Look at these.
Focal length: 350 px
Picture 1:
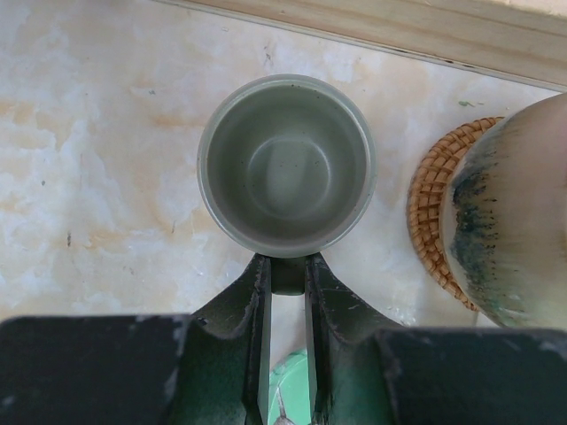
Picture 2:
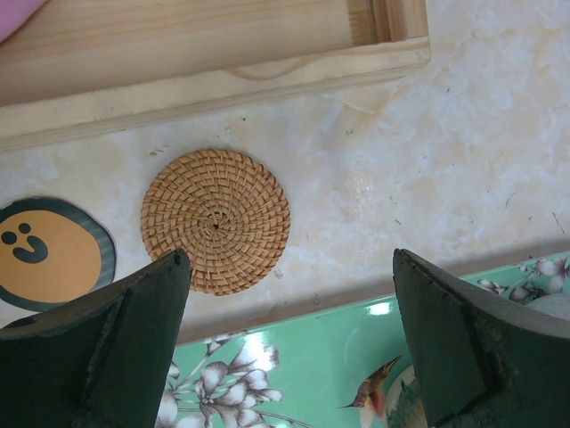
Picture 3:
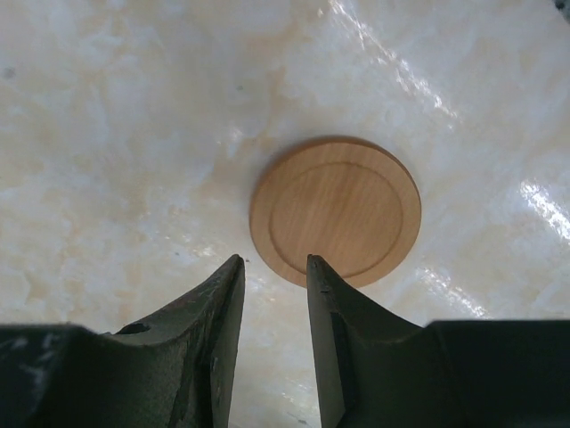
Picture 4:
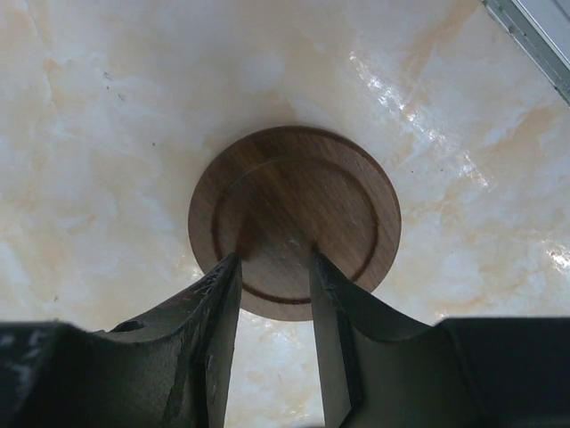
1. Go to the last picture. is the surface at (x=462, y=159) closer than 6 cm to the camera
no
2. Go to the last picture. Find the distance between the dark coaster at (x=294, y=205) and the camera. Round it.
Somewhere near 14 cm.
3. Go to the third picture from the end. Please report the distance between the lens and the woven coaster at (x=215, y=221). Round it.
25 cm or so.
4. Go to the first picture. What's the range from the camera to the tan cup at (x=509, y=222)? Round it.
About 11 cm from the camera.
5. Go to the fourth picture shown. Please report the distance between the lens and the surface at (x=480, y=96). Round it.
The surface at (x=480, y=96) sits about 13 cm away.
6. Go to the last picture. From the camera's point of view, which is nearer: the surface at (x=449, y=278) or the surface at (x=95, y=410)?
The surface at (x=95, y=410) sits closer.
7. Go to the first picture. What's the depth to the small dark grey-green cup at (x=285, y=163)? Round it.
Looks like 14 cm.
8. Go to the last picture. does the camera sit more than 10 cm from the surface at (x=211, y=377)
no
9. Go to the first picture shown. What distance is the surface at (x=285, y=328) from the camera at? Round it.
Its depth is about 18 cm.
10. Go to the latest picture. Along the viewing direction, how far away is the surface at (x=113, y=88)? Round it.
It's roughly 14 cm from the lens.
